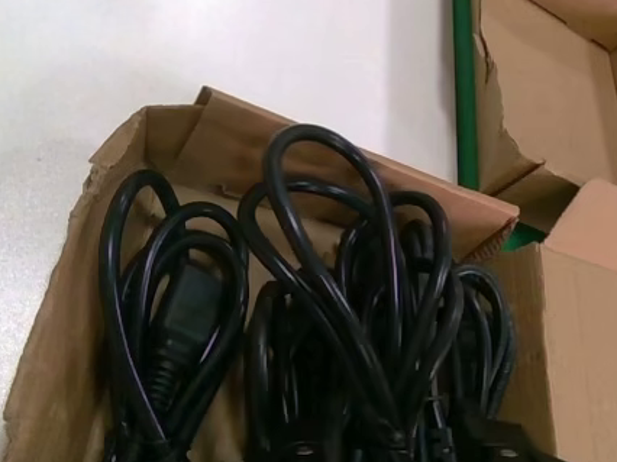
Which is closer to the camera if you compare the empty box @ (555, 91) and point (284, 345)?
Point (284, 345).
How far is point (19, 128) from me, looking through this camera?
Around 25.2 cm.
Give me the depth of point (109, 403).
Around 22.2 cm.
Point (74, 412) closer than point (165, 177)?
Yes.
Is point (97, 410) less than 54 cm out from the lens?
Yes.
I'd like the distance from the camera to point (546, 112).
Around 43.0 cm.
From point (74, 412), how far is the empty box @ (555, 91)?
Around 41.2 cm.
